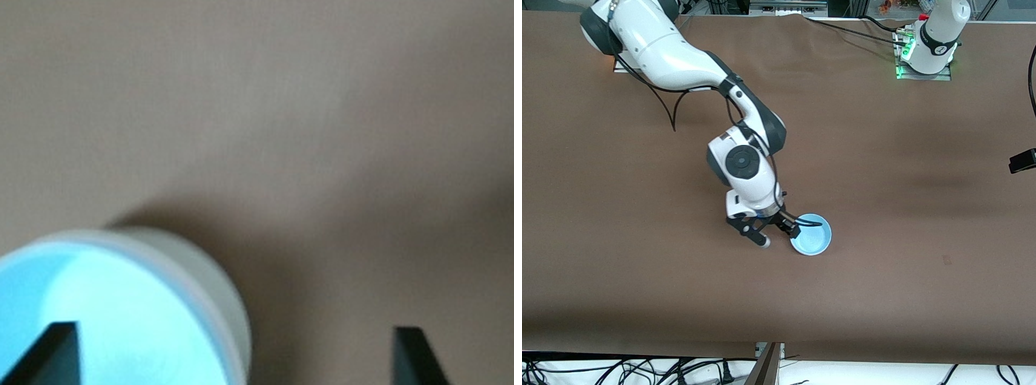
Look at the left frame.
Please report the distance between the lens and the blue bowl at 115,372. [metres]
It's about 0.287 metres away.
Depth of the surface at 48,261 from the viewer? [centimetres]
Maybe 26.8 centimetres.
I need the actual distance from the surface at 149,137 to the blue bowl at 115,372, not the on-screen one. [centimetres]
Around 11.0 centimetres.
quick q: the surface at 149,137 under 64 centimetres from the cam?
Yep.
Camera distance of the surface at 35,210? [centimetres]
It's roughly 30.0 centimetres from the lens.
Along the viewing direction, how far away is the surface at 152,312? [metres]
The surface at 152,312 sits about 0.276 metres away.
